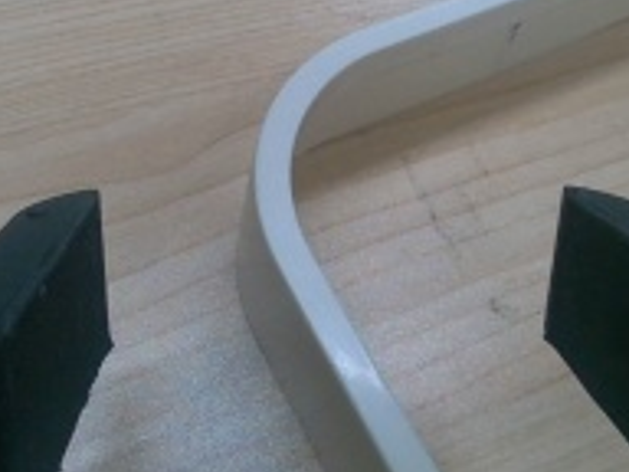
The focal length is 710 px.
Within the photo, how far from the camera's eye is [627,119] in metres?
0.18

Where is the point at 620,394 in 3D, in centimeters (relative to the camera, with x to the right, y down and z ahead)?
(3.8, 2.0, 9.3)

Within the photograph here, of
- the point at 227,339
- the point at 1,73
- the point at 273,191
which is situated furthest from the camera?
the point at 1,73

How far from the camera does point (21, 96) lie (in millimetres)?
157

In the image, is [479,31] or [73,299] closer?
[73,299]

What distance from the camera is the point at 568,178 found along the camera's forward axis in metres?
0.17

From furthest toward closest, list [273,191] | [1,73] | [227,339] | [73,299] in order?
[1,73] → [227,339] → [273,191] → [73,299]

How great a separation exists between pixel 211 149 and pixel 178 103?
0.048 ft

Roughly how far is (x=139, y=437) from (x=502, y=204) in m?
0.09

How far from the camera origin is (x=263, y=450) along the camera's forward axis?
0.425ft

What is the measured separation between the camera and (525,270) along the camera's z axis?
153 mm

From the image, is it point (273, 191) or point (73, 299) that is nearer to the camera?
point (73, 299)

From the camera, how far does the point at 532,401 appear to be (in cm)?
14.0

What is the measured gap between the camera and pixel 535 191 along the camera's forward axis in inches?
6.42

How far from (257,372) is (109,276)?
35 mm

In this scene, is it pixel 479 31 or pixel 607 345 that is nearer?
pixel 607 345

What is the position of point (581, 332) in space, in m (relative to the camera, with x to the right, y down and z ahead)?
(0.036, 0.013, 0.100)

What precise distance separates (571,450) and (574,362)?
42 millimetres

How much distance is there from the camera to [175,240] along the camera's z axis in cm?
14.6

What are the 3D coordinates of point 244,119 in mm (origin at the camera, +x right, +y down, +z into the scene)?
(-16, -27, 162)

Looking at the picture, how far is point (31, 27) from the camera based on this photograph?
16.6 cm

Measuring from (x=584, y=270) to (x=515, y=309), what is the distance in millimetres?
51
